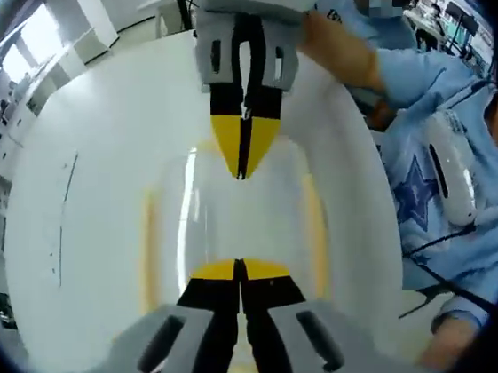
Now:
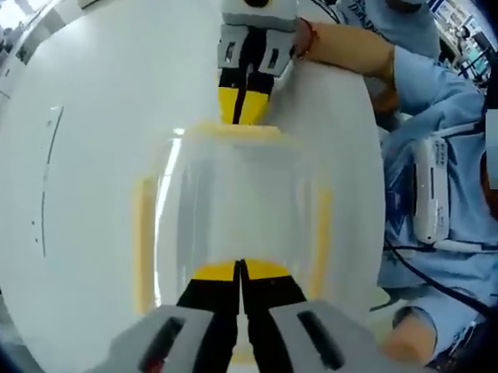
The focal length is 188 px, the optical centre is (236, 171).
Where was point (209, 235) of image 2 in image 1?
[211, 246]
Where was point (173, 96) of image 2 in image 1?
[173, 126]
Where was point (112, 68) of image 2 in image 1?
[119, 108]
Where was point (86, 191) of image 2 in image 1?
[98, 214]
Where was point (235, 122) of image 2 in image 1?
moved
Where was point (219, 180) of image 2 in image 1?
[218, 193]
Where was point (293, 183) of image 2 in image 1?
[288, 188]
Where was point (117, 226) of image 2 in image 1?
[126, 244]
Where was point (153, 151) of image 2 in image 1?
[157, 174]
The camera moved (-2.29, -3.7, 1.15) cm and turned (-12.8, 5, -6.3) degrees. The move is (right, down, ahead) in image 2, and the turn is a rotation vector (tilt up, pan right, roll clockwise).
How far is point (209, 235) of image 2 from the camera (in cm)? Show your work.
In image 1: (211, 246)
Lens distortion: too large to triangulate
Depth by eye ≈ 19.8 cm
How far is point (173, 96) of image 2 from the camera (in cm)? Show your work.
In image 1: (173, 126)
Lens distortion: too large to triangulate
Depth by eye ≈ 23.3 cm
